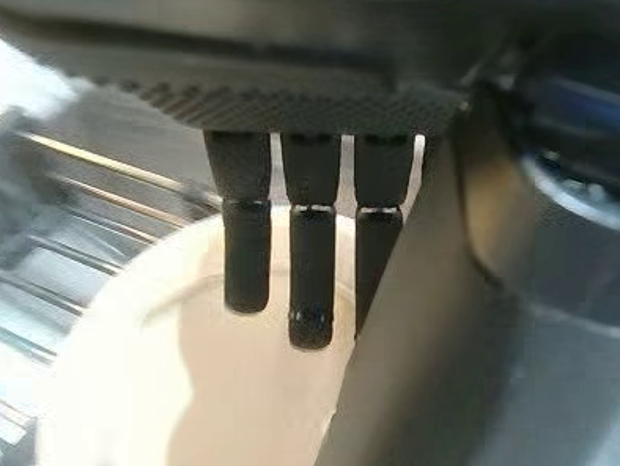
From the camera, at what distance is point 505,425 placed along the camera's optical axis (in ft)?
0.164

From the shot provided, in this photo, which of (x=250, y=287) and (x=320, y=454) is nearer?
(x=320, y=454)

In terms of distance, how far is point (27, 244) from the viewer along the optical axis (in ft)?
1.158

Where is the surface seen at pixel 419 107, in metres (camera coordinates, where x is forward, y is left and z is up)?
(0.068, -0.015, 0.017)

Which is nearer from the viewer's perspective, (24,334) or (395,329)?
(395,329)

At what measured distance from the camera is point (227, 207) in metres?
0.144

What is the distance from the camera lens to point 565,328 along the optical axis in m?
0.044

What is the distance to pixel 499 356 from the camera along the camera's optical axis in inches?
1.87

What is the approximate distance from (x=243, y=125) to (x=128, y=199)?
0.964 feet

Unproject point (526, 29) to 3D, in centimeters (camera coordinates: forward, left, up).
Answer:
(4.8, -2.2, 2.0)

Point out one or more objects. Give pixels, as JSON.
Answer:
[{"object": "plate", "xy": [169, 441]}]

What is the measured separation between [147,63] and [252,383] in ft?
0.586

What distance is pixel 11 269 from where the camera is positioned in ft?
1.126

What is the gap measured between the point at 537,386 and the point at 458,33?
0.037 m

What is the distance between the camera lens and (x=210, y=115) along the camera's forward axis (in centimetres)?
7.9

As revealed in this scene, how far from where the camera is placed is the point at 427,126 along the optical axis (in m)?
0.074

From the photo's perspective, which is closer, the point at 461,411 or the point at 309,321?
the point at 461,411

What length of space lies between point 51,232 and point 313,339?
0.279 meters
